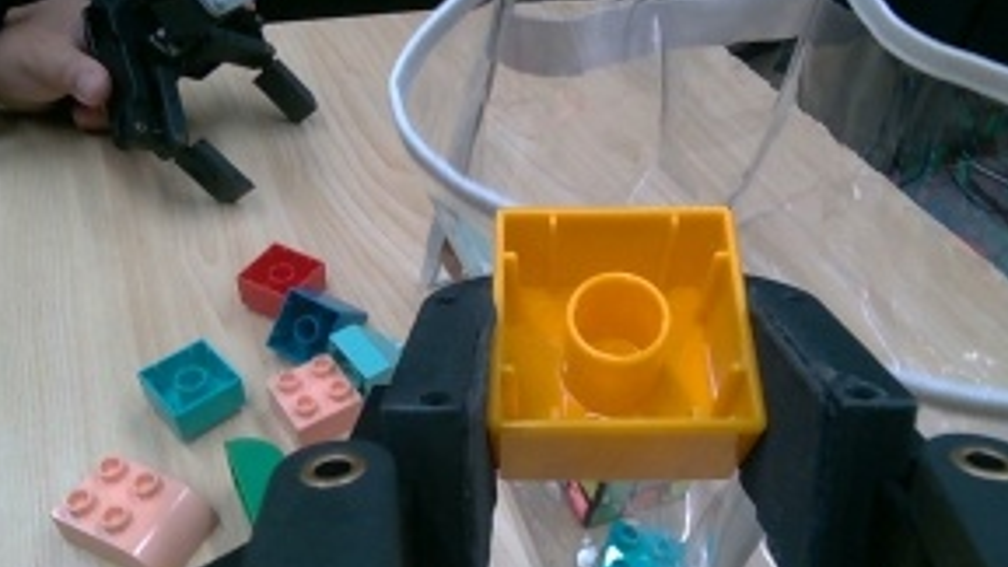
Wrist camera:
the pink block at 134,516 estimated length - 0.050 m
